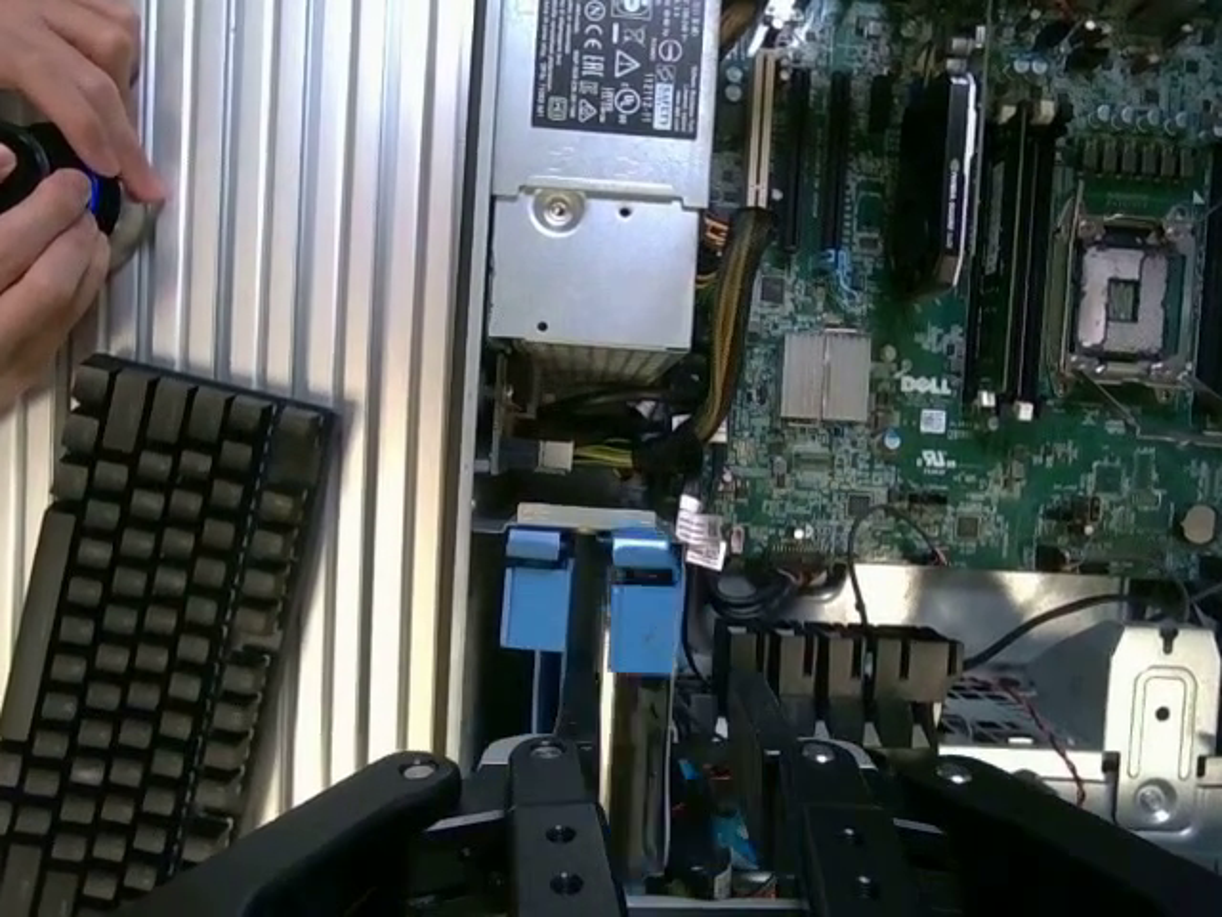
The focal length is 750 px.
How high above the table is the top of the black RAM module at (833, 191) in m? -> 0.024
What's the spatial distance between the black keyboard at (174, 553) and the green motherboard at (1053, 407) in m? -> 0.449
